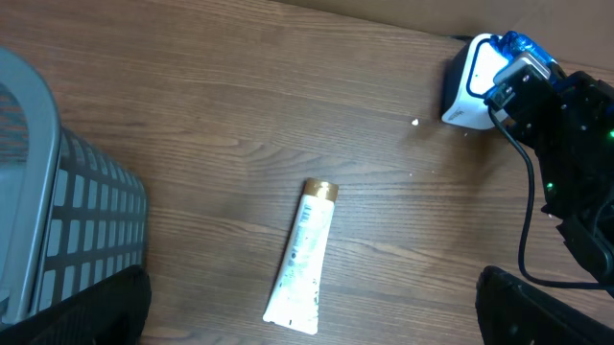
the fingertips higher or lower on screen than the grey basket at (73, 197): lower
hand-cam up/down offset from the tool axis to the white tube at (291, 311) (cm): down 29.2
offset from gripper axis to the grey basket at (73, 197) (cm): left 18.3, then down 5.1
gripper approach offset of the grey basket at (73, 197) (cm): 13.7
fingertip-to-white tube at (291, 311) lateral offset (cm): left 2.4
